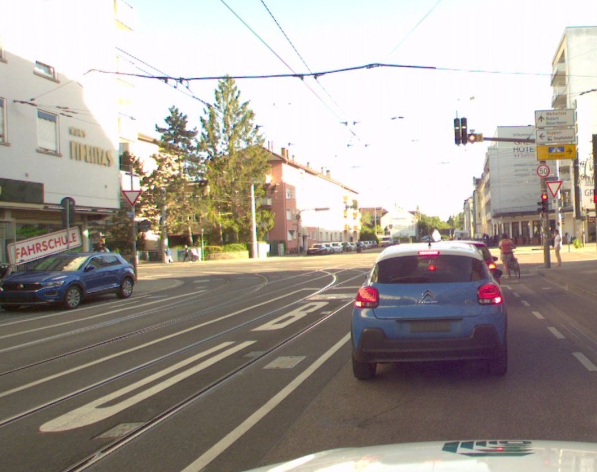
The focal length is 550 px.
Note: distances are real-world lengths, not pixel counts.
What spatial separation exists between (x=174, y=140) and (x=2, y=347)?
188ft

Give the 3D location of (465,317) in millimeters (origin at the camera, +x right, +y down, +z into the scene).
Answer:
(1706, 840, 5432)

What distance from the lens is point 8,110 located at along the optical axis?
22.5 metres

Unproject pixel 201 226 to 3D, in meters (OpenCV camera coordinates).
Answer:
(-10.76, -1.20, 76.14)

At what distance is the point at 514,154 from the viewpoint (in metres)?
68.6

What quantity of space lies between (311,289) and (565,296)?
328 inches

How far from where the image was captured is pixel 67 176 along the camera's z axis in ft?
82.3

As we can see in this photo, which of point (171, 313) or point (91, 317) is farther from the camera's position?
point (91, 317)

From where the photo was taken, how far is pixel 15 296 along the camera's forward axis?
57.5ft

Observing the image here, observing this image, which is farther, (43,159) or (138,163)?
(138,163)

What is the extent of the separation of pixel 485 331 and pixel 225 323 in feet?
22.7

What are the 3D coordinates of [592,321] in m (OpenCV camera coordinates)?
(4.96, 1.47, 8.39)

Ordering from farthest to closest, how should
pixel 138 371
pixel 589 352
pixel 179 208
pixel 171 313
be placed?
pixel 179 208 > pixel 171 313 > pixel 138 371 > pixel 589 352

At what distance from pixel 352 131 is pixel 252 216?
45.3 meters

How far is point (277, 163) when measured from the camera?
2923 inches

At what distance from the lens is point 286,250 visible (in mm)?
73334

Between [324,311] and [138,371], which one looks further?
[324,311]

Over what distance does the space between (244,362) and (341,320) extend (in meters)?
3.63

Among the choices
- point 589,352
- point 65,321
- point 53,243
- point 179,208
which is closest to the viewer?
point 589,352

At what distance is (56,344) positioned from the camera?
10.6 metres

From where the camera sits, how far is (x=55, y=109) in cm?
2467

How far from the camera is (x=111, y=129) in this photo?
27.7 metres

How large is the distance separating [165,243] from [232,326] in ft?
180
